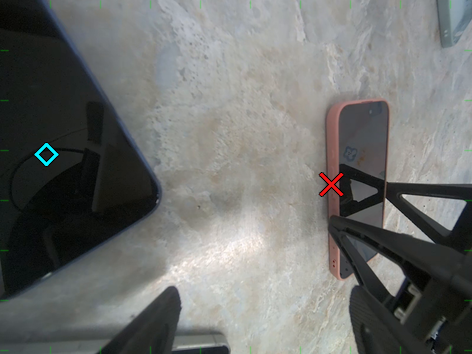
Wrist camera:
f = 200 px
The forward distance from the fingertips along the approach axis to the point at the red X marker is 8.3 cm.
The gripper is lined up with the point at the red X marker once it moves 5.6 cm to the right and 1.3 cm up.
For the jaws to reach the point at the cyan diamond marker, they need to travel 7.8 cm to the left, 6.4 cm up and 0.8 cm forward.
